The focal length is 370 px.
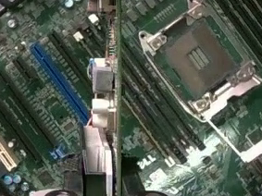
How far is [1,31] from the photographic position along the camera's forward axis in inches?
12.94

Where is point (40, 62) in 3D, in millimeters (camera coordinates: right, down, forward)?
(-82, -32, 327)

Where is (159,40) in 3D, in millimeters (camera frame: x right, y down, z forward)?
(25, -53, 335)

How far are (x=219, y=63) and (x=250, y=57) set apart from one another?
0.030 m

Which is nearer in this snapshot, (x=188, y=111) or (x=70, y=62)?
(x=70, y=62)

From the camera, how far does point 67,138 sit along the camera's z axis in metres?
0.345

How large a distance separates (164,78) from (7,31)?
0.153 m

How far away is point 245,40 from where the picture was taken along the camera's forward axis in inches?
13.76

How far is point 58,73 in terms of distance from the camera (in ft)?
1.092

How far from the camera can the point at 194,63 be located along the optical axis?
0.348 meters

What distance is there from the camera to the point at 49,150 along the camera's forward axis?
1.127 feet

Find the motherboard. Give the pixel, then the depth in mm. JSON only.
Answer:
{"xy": [5, 112], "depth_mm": 328}

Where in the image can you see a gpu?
(104, 57)

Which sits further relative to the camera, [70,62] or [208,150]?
[208,150]

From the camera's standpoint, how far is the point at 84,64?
1.110 ft

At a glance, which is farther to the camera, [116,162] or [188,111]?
[188,111]

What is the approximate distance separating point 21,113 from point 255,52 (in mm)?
224

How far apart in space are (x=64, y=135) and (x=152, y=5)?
14.6 centimetres

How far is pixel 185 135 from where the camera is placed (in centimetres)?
35.4
